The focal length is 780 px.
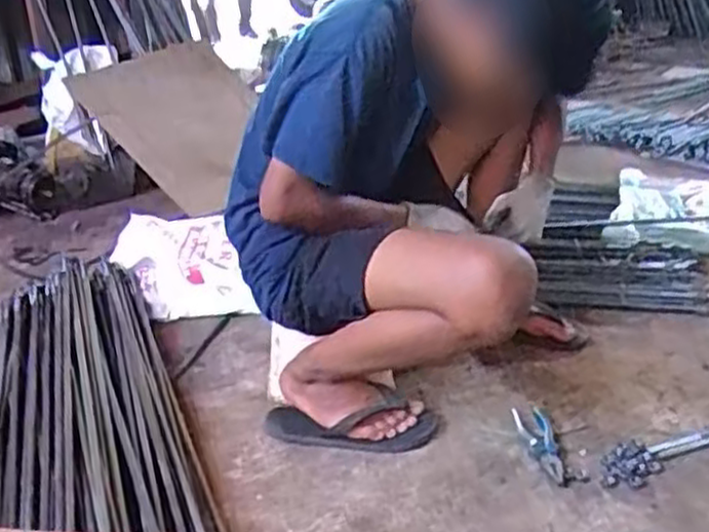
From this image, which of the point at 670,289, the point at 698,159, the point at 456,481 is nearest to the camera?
the point at 456,481

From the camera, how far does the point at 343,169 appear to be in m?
1.288

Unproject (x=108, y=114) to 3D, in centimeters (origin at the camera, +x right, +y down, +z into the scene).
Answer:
(-74.7, -45.9, 235.4)

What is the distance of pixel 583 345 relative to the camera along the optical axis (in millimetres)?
1474

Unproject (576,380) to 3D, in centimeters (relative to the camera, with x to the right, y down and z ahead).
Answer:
(38.5, 19.9, 137.4)

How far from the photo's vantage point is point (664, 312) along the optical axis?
1565 mm

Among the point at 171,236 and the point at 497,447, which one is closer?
the point at 497,447

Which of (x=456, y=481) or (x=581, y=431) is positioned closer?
(x=456, y=481)

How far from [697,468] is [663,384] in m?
0.231

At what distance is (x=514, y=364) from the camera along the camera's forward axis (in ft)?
4.666

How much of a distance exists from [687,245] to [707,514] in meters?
0.845

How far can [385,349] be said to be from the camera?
3.451ft

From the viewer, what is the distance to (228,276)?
1617 mm

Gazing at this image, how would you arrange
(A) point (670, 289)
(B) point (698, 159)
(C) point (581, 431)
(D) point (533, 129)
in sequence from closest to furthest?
(C) point (581, 431), (D) point (533, 129), (A) point (670, 289), (B) point (698, 159)

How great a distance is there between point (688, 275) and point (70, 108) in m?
1.825

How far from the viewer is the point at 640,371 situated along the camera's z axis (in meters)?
1.392

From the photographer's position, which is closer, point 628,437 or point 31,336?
point 628,437

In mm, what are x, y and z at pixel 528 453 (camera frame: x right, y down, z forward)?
(260, 280, 1179)

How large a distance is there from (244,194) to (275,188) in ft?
0.217

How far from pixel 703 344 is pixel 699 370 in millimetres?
88

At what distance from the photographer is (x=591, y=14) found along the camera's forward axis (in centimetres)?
118.9

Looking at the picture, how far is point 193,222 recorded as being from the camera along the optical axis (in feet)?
5.673

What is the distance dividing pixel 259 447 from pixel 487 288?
48.4 centimetres
